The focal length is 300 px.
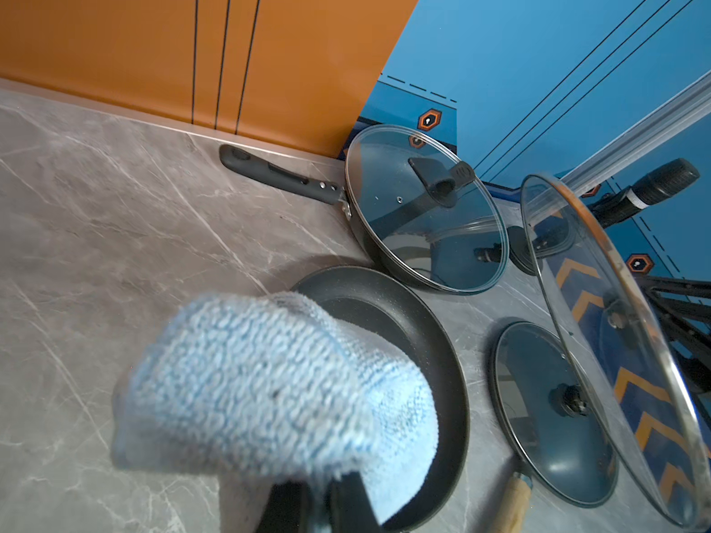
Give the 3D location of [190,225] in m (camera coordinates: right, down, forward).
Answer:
(-0.224, -0.052, 0.386)

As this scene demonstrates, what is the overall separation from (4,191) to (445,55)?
612 mm

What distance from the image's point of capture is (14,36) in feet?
1.09

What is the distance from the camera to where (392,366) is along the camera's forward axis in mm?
100

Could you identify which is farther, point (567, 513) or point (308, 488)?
point (567, 513)

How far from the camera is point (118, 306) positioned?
1.005ft

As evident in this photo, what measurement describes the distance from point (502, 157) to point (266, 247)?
22.54 inches

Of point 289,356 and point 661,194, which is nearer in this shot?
point 289,356

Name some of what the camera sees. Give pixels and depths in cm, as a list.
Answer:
- cloth (270,393): 7.1 cm

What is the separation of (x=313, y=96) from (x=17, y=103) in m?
0.41

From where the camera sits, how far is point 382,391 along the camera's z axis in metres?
0.09

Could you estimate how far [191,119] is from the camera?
48.1 centimetres

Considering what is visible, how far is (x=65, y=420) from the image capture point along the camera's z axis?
250mm

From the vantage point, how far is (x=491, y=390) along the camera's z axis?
1.648 feet

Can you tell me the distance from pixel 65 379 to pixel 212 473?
1.042ft

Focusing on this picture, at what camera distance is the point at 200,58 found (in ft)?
1.34

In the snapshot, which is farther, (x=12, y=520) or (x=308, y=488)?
(x=12, y=520)

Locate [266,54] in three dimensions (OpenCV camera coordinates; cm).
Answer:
(-13.1, -28.9, 42.5)
